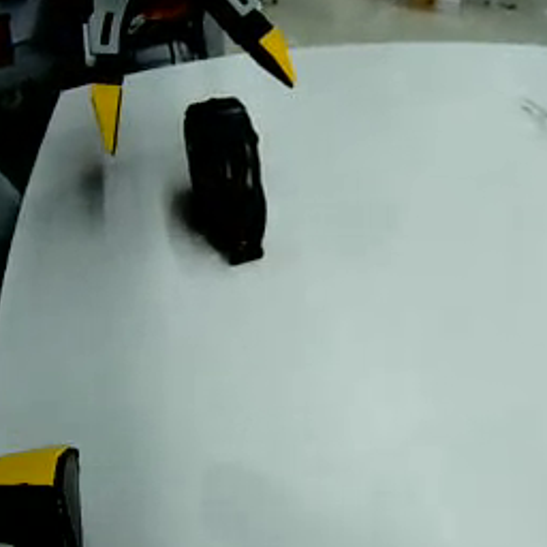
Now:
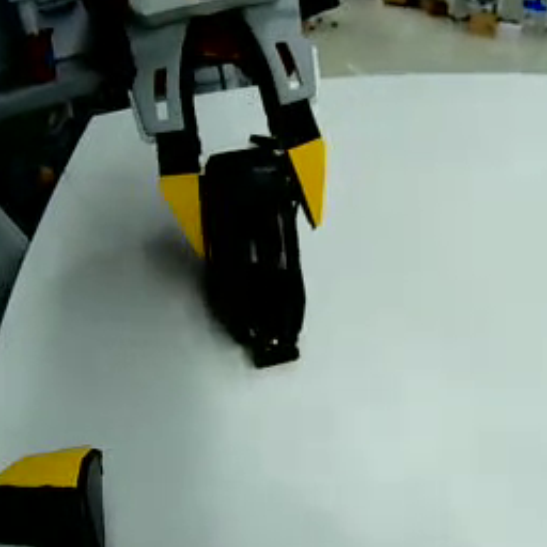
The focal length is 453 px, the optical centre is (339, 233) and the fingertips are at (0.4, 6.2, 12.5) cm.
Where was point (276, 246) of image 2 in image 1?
[244, 168]
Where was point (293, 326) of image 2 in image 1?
[258, 230]
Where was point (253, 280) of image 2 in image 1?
[227, 194]
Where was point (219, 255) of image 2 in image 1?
[199, 178]
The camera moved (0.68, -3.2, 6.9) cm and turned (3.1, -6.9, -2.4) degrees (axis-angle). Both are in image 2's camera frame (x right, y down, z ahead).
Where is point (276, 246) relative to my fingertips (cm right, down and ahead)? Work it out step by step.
Match in image 1: (244, 168)
Lens distortion: small
Corrected for the turn = (244, 168) rotated by (-3.1, 6.9, 2.4) degrees = (302, 191)
Shift in y = 191 - 246 = -55 px
Pixels from centre = 191 - 233 = -42 px
Depth = (focal length * move down - pixels from centre * move ahead) / shift = (453 * (-3.2) - (-42) * 6.9) / (-55) = (-1449.6 - (-289.8)) / (-55) = -1159.8 / (-55) = 21.1 cm
Right of the camera = (x - centre x) * depth / focal length = (276 - 339) * 21.1 / 453 = -2.9 cm
Down from the camera = (y - centre y) * depth / focal length = (246 - 233) * 21.1 / 453 = 0.6 cm
From the fingertips = (right, down, depth) - fingertips = (-2.9, 0.6, 21.1) - (0.4, 6.2, 12.5) = (-3.3, -5.6, 8.6) cm
Would closing now pinch that exact spot? no
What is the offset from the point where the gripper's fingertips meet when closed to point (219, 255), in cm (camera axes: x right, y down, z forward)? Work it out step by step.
Match in image 1: (199, 178)
Lens distortion: small
Corrected for the turn = (199, 178) rotated by (-3.1, 6.9, 2.4) degrees = (259, 199)
Shift in y = 199 - 255 = -56 px
Pixels from centre = 199 - 233 = -34 px
Depth = (focal length * move down - pixels from centre * move ahead) / shift = (453 * (-3.2) - (-34) * 6.9) / (-56) = (-1449.6 - (-234.6)) / (-56) = -1215 / (-56) = 21.7 cm
Right of the camera = (x - centre x) * depth / focal length = (219 - 339) * 21.7 / 453 = -5.7 cm
Down from the camera = (y - centre y) * depth / focal length = (255 - 233) * 21.7 / 453 = 1.1 cm
From the fingertips = (right, down, depth) - fingertips = (-5.7, 1.1, 21.7) - (0.4, 6.2, 12.5) = (-6.1, -5.1, 9.2) cm
Would closing now pinch that exact spot? no
